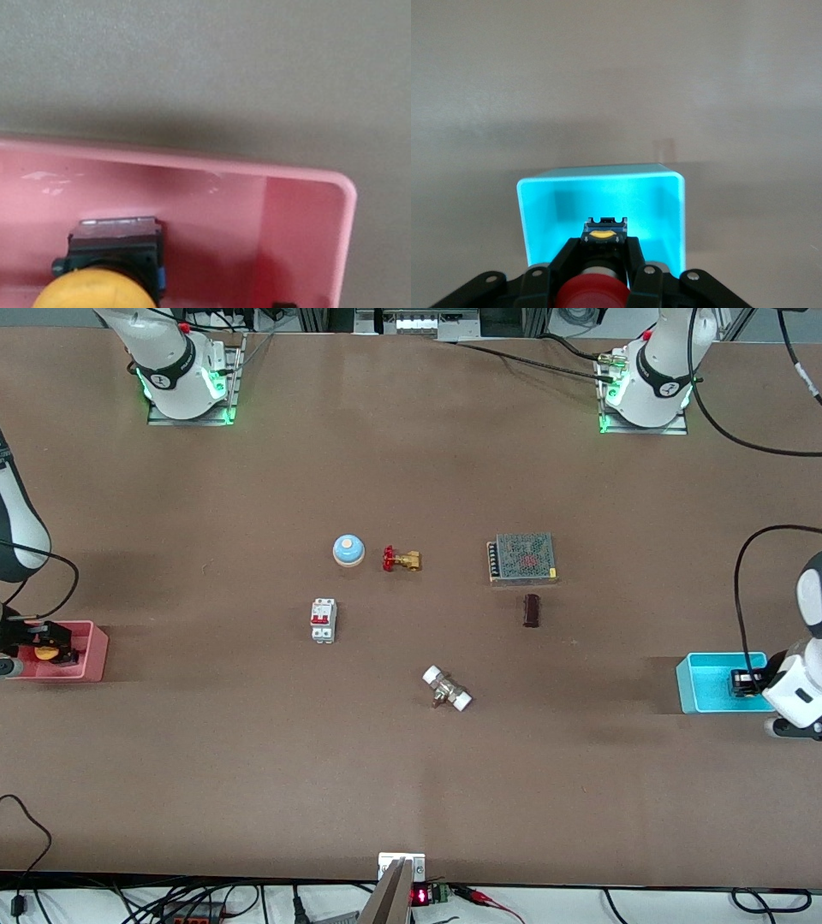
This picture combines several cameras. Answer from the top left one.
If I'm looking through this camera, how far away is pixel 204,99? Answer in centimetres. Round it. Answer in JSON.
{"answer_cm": 21}
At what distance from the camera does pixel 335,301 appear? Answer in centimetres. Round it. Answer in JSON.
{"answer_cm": 16}
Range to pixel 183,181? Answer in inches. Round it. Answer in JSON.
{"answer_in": 8}
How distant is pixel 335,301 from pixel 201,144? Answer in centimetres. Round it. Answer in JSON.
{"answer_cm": 9}
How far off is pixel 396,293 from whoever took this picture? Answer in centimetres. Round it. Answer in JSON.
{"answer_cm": 24}
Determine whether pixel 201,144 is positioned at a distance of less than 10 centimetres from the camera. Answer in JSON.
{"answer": false}
